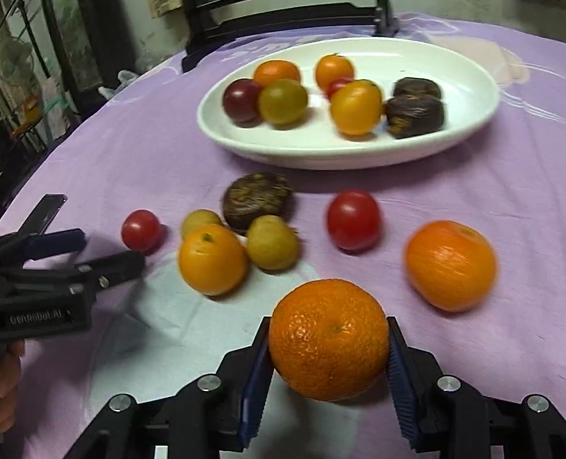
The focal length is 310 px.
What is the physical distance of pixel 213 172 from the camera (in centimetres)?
23.2

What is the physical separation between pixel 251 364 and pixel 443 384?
0.06 meters

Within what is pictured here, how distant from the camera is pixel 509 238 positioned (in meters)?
0.13

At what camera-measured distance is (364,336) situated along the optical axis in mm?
92

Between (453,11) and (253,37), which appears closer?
(253,37)

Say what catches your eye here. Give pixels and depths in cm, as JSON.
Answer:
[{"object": "orange mandarin", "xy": [330, 339], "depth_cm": 9.1}, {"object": "dark brown fruit", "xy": [256, 201], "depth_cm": 16.8}, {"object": "orange tomato", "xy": [212, 259], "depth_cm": 13.8}, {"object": "small red tomato", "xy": [141, 230], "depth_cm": 18.4}, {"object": "dark wooden stand", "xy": [278, 26], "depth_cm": 43.7}, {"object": "white oval dish", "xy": [469, 106], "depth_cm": 20.1}]

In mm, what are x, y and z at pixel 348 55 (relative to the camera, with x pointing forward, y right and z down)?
(309, 67, -202)

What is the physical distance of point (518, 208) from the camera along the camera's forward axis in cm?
14.4

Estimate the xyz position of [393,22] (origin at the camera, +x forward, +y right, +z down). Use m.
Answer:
(0.376, 0.155, -0.325)

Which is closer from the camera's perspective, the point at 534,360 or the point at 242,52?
the point at 534,360

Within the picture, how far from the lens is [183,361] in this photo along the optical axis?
139 millimetres

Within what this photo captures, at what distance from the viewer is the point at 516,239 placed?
0.434 ft

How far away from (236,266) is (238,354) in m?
0.06

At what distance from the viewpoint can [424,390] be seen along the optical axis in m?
0.07

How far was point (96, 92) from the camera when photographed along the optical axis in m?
1.33

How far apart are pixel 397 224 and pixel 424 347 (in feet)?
0.23

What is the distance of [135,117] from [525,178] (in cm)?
44.0

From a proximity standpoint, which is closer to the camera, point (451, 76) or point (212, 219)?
point (212, 219)
